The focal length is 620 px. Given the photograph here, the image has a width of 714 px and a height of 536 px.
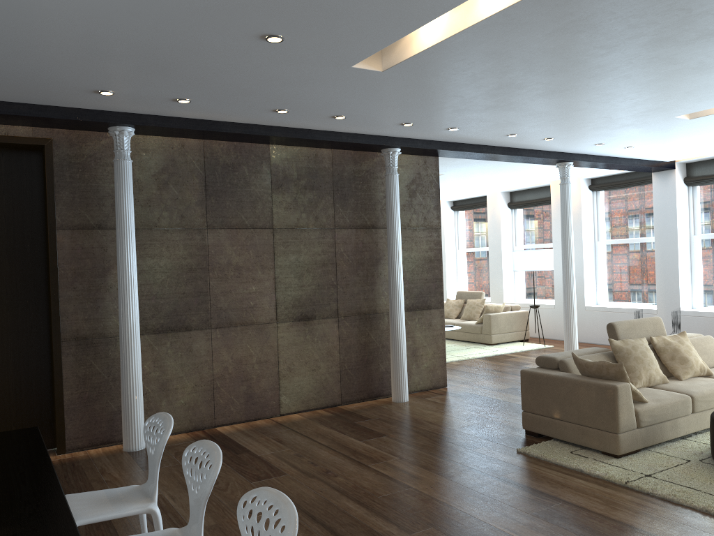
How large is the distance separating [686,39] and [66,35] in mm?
3914

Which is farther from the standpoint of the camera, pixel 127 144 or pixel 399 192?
pixel 399 192

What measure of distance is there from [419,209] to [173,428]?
377 cm

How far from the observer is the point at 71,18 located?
3389 mm

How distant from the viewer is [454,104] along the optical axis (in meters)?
5.57

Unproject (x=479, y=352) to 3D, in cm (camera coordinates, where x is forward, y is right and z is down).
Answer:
(1044, 207, 143)

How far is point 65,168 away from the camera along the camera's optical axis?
555 cm

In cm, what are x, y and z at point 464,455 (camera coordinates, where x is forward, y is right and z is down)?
(505, 88, 153)

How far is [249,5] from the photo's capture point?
3.31 meters

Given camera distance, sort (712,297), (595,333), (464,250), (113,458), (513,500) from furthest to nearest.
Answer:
1. (464,250)
2. (595,333)
3. (712,297)
4. (113,458)
5. (513,500)

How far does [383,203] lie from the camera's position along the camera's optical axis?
7.33m

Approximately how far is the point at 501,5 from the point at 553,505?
3076 millimetres

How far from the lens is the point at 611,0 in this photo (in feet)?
11.2

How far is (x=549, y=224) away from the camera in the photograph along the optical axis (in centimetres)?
1233

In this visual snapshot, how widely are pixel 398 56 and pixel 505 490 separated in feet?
10.2

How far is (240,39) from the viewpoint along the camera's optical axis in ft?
12.4

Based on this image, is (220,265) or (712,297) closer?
(220,265)

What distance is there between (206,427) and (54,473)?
3.56 meters

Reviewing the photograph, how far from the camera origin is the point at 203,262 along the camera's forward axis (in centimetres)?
619

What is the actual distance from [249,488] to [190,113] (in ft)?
10.6

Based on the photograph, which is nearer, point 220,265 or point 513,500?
point 513,500

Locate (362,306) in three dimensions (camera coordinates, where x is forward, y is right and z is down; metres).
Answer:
(7.16, 0.07, 0.44)

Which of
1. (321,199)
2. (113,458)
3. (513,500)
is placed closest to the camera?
(513,500)
